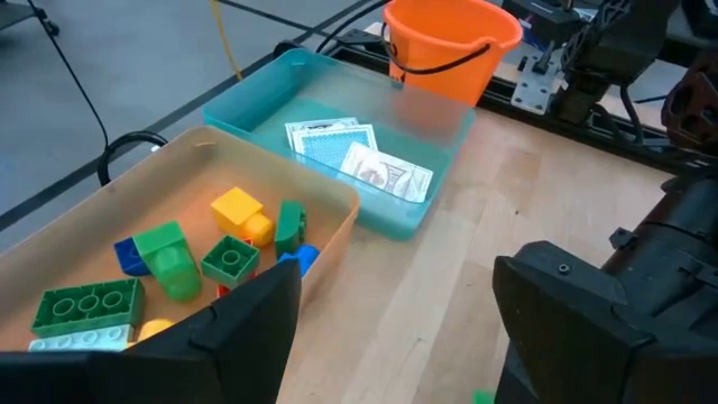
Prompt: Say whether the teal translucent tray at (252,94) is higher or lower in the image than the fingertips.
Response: The teal translucent tray at (252,94) is higher in the image.

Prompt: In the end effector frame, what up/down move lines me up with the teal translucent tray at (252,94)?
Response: Roughly 0.032 m up.

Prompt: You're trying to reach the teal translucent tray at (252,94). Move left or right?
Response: Left, I think.

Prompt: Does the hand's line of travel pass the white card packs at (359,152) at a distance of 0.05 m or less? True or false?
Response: true

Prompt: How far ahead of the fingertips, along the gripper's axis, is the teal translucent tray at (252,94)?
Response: Estimated 0.355 m.

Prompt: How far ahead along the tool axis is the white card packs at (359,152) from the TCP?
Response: 0.281 m more.

